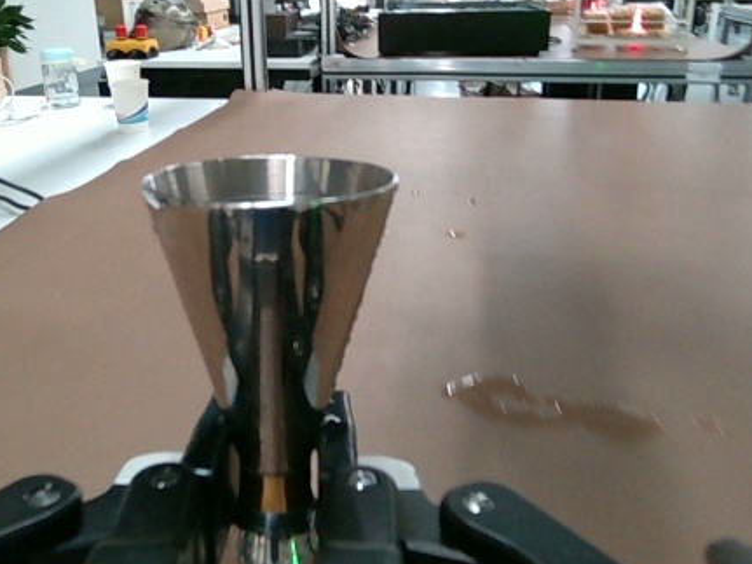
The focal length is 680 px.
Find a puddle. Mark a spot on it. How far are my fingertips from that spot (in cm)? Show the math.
Where the fingertips would meet: at (278, 453), depth ≈ 16.4 cm
Puddle: at (553, 404), depth ≈ 40.9 cm
Ahead = object depth − fingertip depth = 40.9 − 16.4 = 24.5 cm
Right of the fingertips ≈ 15.1 cm
Down from the fingertips ≈ 6.3 cm
Straight-line distance = √(ahead² + right² + down²) = √(24.5² + 15.1² + 6.3²) = 29.5 cm
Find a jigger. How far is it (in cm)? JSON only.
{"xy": [271, 276], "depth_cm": 10.9}
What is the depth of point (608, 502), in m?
0.33
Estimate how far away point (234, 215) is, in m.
0.11
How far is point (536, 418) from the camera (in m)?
0.40
